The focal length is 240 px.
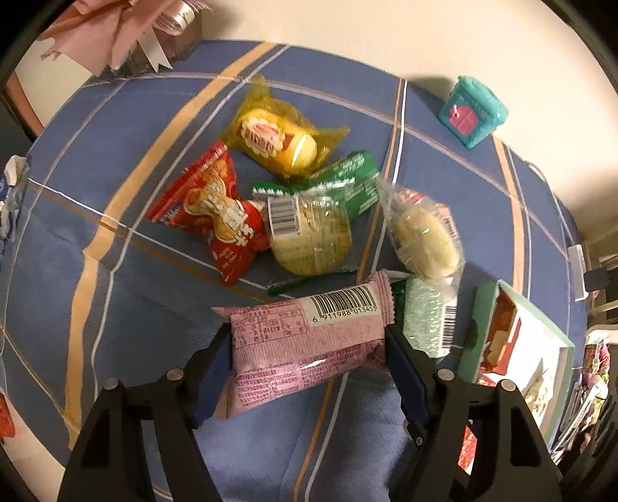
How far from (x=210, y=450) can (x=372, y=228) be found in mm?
220

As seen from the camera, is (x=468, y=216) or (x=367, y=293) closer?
(x=367, y=293)

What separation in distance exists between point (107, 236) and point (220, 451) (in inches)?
7.87

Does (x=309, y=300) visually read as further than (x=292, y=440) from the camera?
No

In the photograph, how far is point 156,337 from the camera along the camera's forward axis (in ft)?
0.469

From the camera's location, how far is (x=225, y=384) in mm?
88

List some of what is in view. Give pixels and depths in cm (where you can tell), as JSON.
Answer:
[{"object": "yellow packet", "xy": [278, 139], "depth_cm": 15.3}, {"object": "pink bouquet", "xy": [112, 30]}]

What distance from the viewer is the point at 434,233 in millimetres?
138

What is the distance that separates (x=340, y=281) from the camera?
175 mm

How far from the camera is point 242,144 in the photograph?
170 mm

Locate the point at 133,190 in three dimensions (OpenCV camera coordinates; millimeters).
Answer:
(-160, -69, 167)

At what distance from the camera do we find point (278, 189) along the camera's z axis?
0.451ft

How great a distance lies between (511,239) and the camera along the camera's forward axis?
22.0cm

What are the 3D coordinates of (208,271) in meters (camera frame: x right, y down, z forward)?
(-0.072, 0.005, 0.162)

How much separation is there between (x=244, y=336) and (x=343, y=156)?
0.182 meters

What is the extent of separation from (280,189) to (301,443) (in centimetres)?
17.7

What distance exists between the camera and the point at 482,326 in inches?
6.30

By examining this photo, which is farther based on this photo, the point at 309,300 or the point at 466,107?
the point at 466,107
